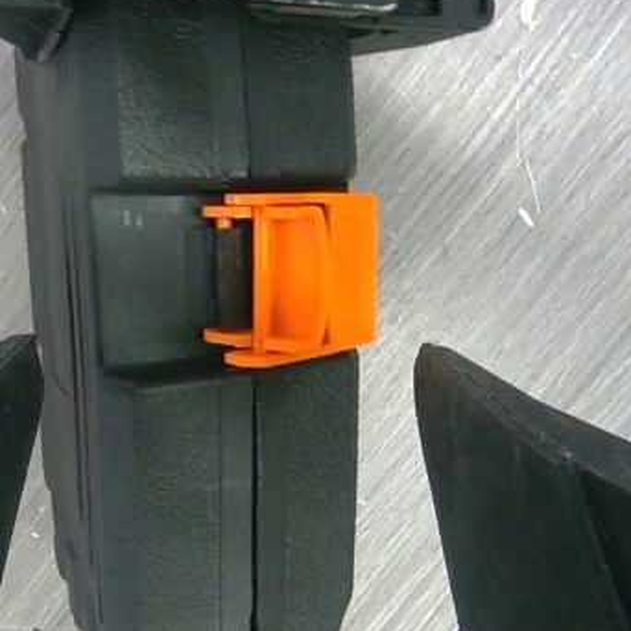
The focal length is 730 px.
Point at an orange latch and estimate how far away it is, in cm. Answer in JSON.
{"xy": [316, 240], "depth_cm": 15.5}
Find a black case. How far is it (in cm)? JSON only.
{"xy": [202, 476], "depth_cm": 16.1}
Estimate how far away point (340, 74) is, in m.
0.162
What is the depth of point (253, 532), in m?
0.169
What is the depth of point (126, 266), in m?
0.152
